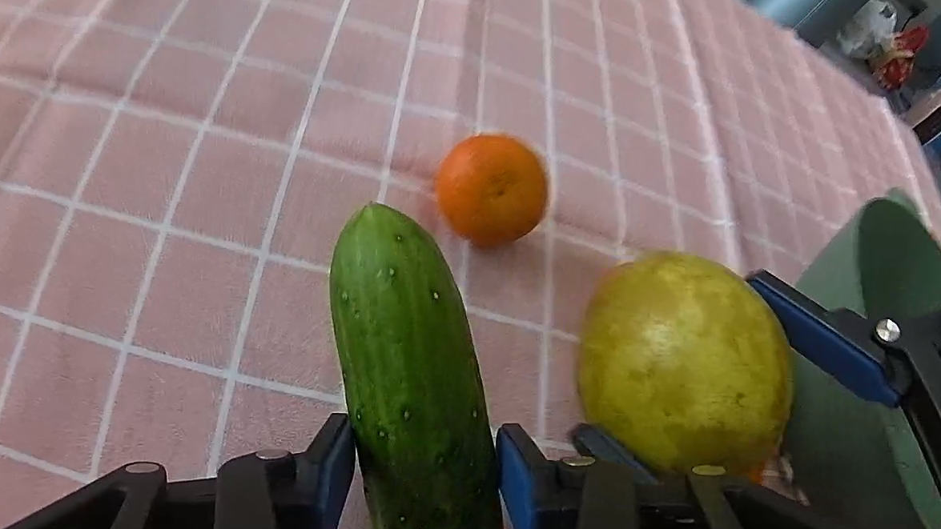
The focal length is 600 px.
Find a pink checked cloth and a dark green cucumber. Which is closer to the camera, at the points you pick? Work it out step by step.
Pink checked cloth: pixel (110, 61), depth ≈ 21.9 cm
Dark green cucumber: pixel (408, 361), depth ≈ 13.0 cm
Comparison: 13.0 < 21.9
Closer to the camera: dark green cucumber
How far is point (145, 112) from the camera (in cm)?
21.6
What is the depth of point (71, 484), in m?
0.157
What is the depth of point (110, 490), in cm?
8.4
